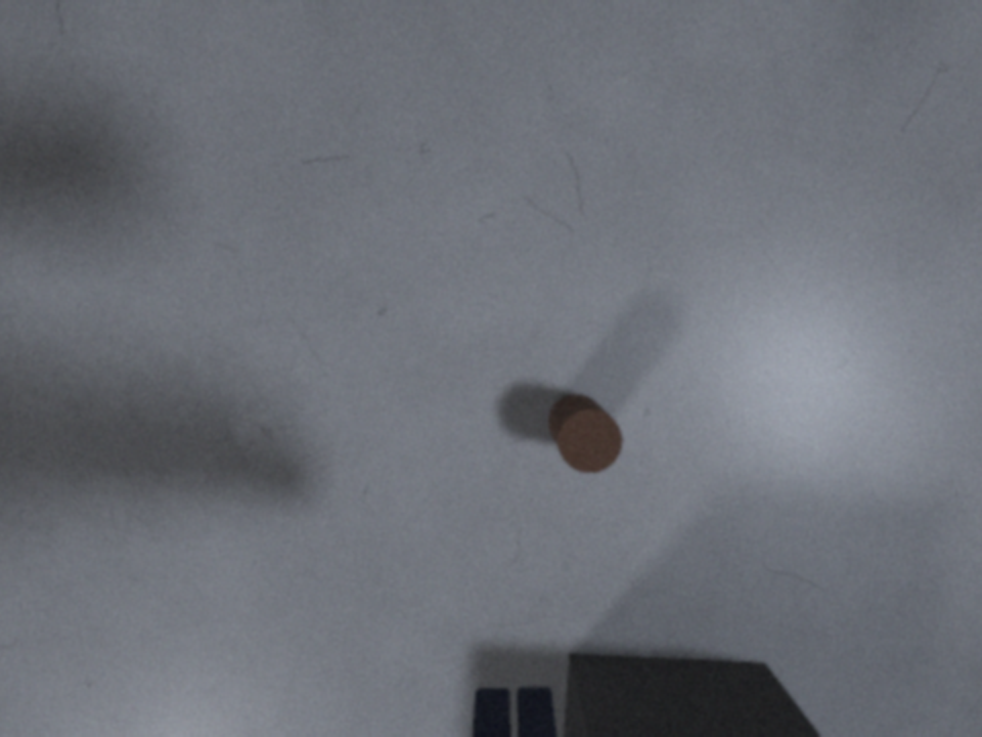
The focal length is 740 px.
How far is point (121, 633) in front of your fingers, counting only the gripper's forward direction?
(A) 111 millimetres (B) 23 millimetres (C) 65 millimetres (D) 39 millimetres
A

Align with the cap: left or right?
(A) left (B) right
B

From the jaws, how far left or right is point (121, 633)?
(A) right 118 millimetres (B) left 118 millimetres
B

Camera distance of the cap?
(A) 190 millimetres (B) 96 millimetres
A

